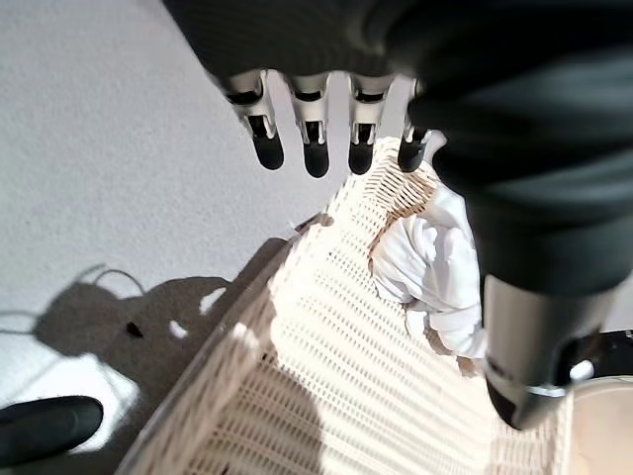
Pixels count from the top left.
greater camera distance (the surface at 462,449, the surface at 211,427): surface at 462,449
distance camera to the surface at 369,429 (millimetres): 267
depth at the surface at 194,25 (millimetres): 70
how much farther the surface at 308,202 is than the surface at 181,326 (millimetres): 163
line length the surface at 194,25 to the surface at 83,339 (millimetres): 505
the surface at 83,339 distance from viewpoint (millimetres): 434
true distance the surface at 211,427 to the surface at 462,449 (millimetres): 260
